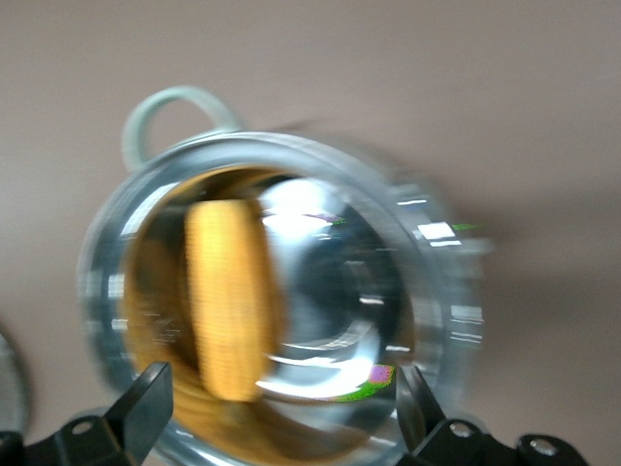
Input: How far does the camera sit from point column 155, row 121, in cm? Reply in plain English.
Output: The estimated depth of point column 155, row 121 from the camera is 37.3 cm.
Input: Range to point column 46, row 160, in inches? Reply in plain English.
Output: The distance between the lens and point column 46, row 160 is 16.3 in.
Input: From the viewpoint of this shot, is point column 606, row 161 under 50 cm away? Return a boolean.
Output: true
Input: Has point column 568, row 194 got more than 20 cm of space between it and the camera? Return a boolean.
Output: true
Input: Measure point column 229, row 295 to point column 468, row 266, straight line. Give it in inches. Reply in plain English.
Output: The Euclidean distance from point column 229, row 295 to point column 468, row 266 measures 7.8 in.
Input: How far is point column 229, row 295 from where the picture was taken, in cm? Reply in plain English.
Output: The range from the camera to point column 229, row 295 is 26.1 cm.
